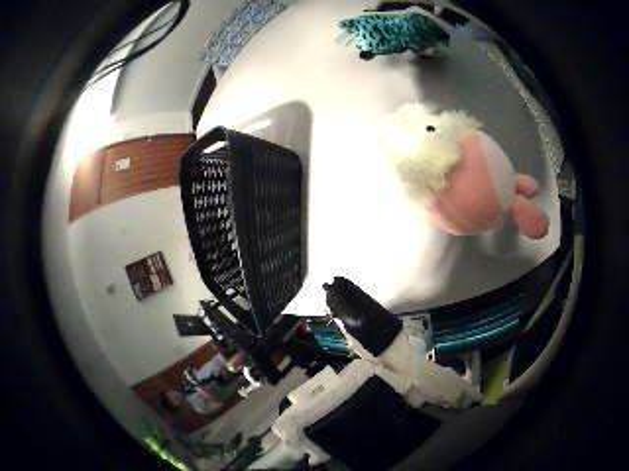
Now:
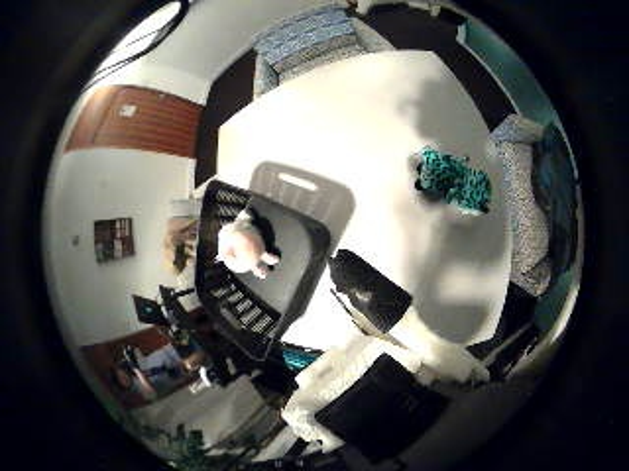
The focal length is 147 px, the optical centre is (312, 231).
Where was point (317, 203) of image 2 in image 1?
[276, 133]
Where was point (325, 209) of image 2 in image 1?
[284, 134]
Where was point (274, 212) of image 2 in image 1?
hidden
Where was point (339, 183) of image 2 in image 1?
[289, 103]
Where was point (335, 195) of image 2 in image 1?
[289, 115]
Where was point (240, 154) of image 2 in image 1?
hidden
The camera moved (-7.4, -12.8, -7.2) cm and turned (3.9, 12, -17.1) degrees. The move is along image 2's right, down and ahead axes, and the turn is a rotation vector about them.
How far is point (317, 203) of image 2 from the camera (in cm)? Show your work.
Match in image 1: (276, 133)
Lens distortion: too large to triangulate
Depth by eye ≈ 31.9 cm
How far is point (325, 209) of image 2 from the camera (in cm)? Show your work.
Match in image 1: (284, 134)
Lens distortion: too large to triangulate
Depth by eye ≈ 31.2 cm
